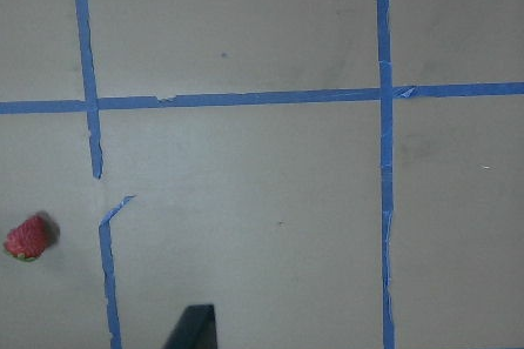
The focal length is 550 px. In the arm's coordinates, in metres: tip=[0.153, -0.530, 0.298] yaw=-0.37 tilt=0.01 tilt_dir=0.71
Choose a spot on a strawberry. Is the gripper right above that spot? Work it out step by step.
Strawberry: at (26, 242)
Spot straight below the gripper: (353, 154)
Offset right in the image: about -0.268 m
Offset up in the image: about -0.063 m
Image right, in the arm's axes = (cos(yaw), sin(yaw)) = (cos(-0.37), sin(-0.37)) = (0.932, -0.362)
Image up, in the arm's axes = (-sin(yaw), cos(yaw)) = (0.362, 0.932)
Move = offset right * image right + offset up * image up = -0.268 * (0.932, -0.362) + (-0.063) * (0.362, 0.932) = (-0.273, 0.038) m
Target = tip + move = (0.153, -0.530) + (-0.273, 0.038) = (-0.120, -0.492) m
Distance to move = sqrt((-0.273)^2 + 0.038^2) = 0.276 m
Lined up (within 0.02 m)? 0.276 >= 0.02, so no
